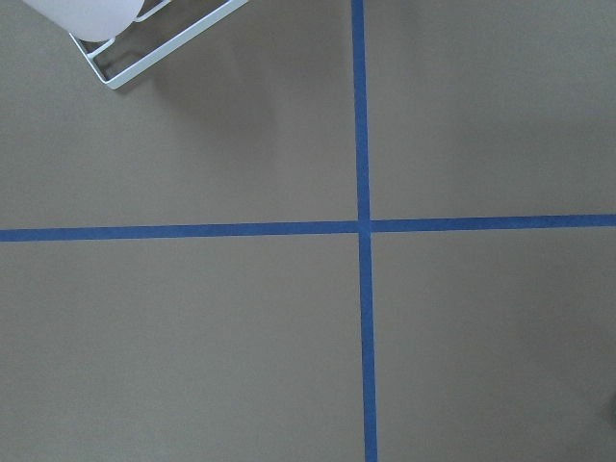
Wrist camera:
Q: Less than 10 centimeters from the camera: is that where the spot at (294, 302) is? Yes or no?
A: No
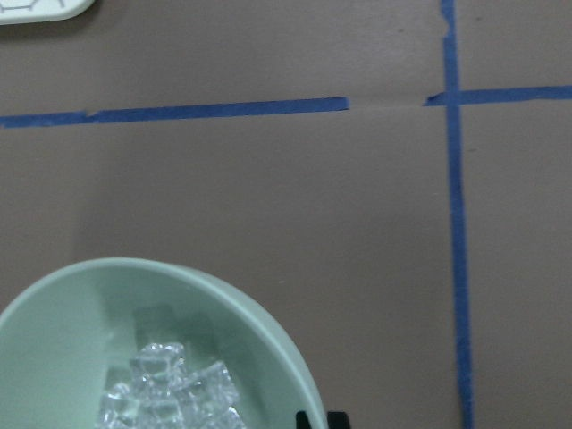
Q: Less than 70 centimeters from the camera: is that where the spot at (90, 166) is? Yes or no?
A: Yes
